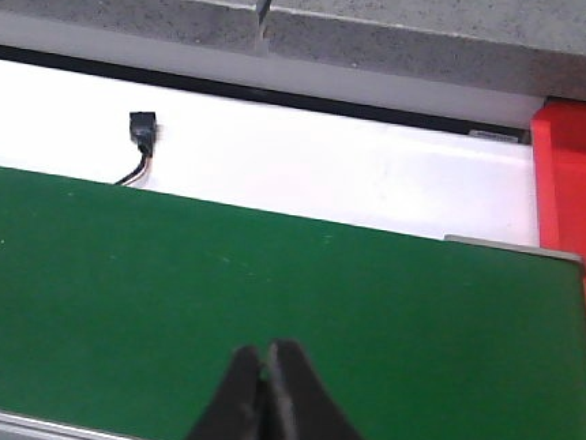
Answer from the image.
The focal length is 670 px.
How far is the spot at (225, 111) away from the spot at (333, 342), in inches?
10.6 inches or so.
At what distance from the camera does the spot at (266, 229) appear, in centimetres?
Roughly 38.5 centimetres from the viewpoint.
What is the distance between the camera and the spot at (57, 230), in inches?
14.8 inches or so.
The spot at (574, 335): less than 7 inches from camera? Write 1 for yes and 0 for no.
0
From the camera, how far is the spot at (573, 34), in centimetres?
Looks like 48.0 centimetres.
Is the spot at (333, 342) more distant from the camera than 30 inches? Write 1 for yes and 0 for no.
0
